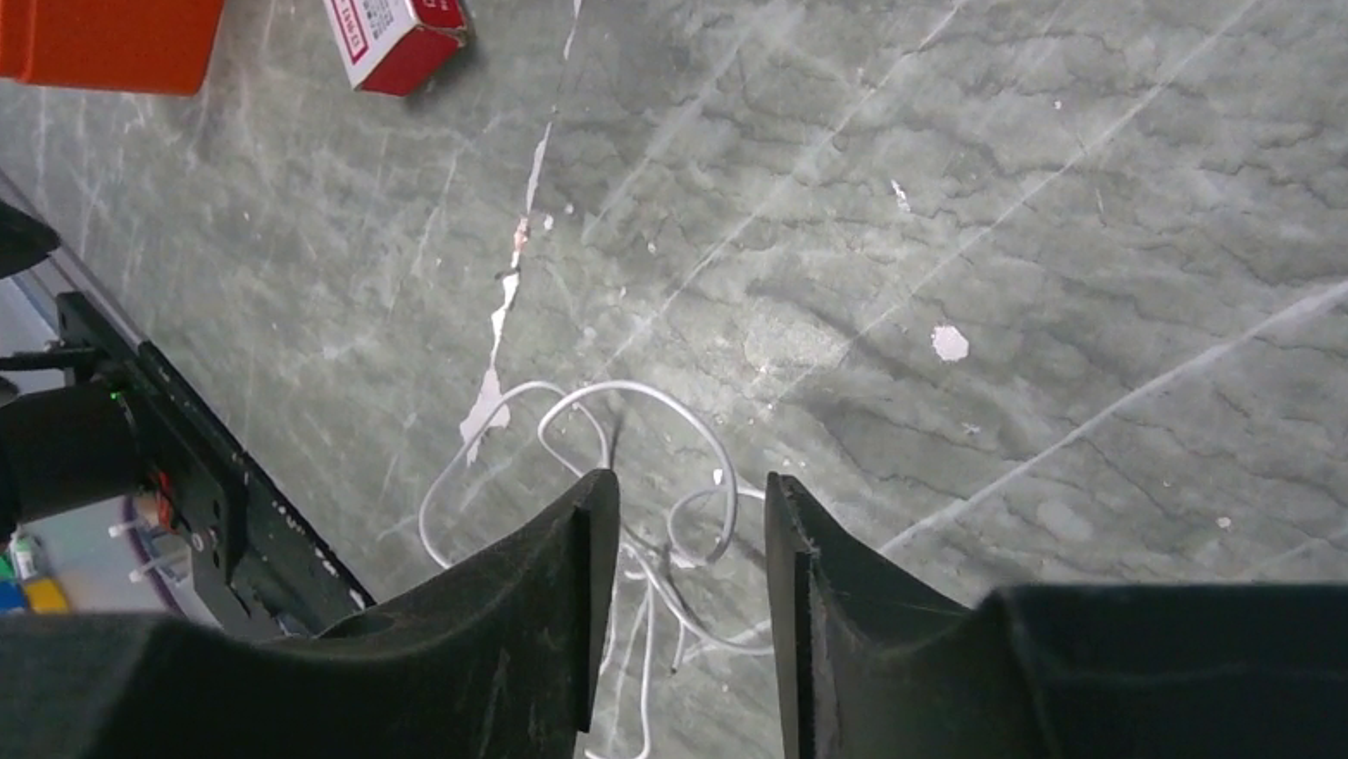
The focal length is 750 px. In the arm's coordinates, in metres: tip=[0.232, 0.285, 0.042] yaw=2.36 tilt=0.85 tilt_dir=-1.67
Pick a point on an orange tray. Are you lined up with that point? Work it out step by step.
Orange tray: pixel (64, 37)
Where the gripper would land if lowered vertically: (778, 448)
Gap right in the picture ≈ -0.253 m
Gap up in the picture ≈ 0.110 m
Picture right, in the arm's axes = (cos(yaw), sin(yaw)) = (cos(2.36), sin(2.36)) = (-0.710, 0.704)
Picture up, in the arm's axes = (-sin(yaw), cos(yaw)) = (-0.704, -0.710)
Move = gap right × picture right + gap up × picture up = -0.253 × (-0.710, 0.704) + 0.110 × (-0.704, -0.710) = (0.102, -0.256) m
Target = tip + move = (0.232, 0.285) + (0.102, -0.256) = (0.334, 0.029) m
Length of the move = √(0.102² + (-0.256)²) = 0.276 m
Lined up (within 0.02 m)? 0.276 ≥ 0.02, so no
